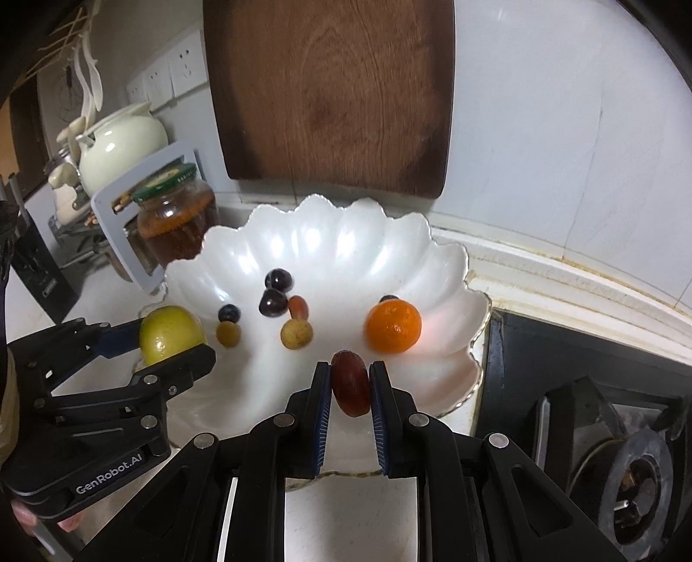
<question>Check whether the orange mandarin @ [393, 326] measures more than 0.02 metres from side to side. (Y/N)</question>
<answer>Y</answer>
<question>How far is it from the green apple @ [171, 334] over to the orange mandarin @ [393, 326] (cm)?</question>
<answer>~15.3 centimetres</answer>
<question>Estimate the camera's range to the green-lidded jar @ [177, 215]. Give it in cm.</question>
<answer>~22.6 centimetres</answer>
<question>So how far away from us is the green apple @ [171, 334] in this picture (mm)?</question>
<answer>~123 millimetres</answer>
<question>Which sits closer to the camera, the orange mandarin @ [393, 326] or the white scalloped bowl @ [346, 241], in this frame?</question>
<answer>the orange mandarin</answer>
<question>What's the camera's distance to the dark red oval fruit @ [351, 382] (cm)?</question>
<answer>~11.5 centimetres</answer>
